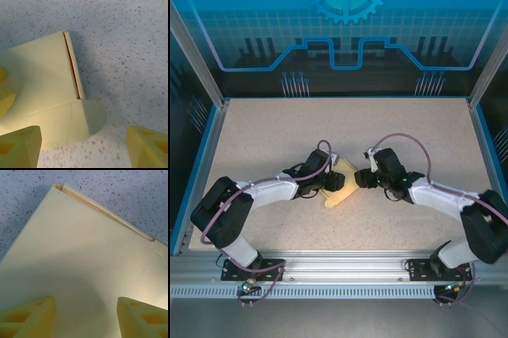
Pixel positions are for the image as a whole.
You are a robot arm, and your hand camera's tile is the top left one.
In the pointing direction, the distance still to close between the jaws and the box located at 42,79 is 3.5 inches.
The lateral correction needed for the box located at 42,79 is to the left.
